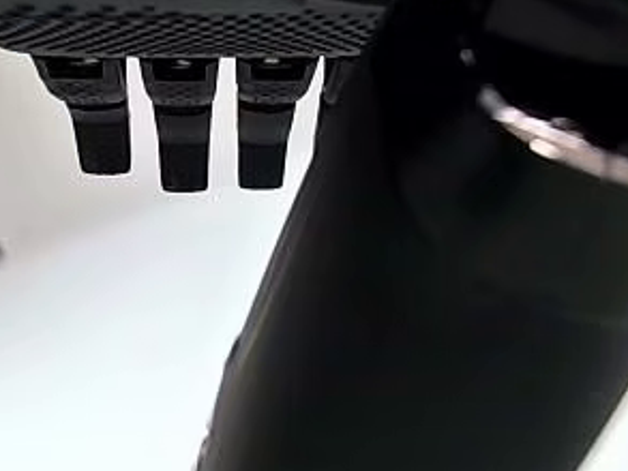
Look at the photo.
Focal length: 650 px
closest to lens, the spot at <472, 405> or the spot at <73, 80> ... The spot at <472, 405>
closest to lens, the spot at <283, 65> or the spot at <521, 210> ... The spot at <521, 210>
closest to lens, the spot at <172, 26> or the spot at <391, 270> ... The spot at <391, 270>
depth to the spot at <320, 382> ... 6.4 centimetres
direct distance the spot at <521, 210>–the spot at <472, 405> ... 1.8 centimetres
line length the spot at <391, 270> to the spot at <283, 65> ... 9.7 centimetres
